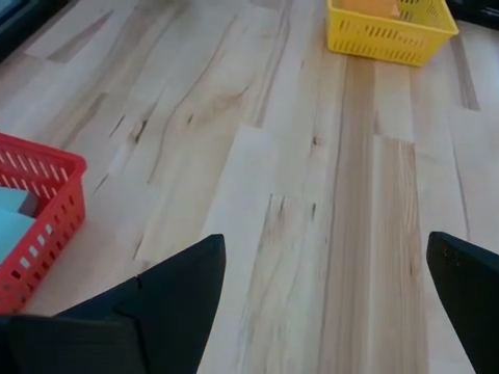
[request] If we only count the gripper's forward direction, how far is the yellow bin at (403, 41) from the fingertips? Reply in plain English.
[reply] Looks like 32.9 cm.
[request] gripper to the yellow bin: go left or go right? Reply in plain English.
[reply] Pretty sure it's right.
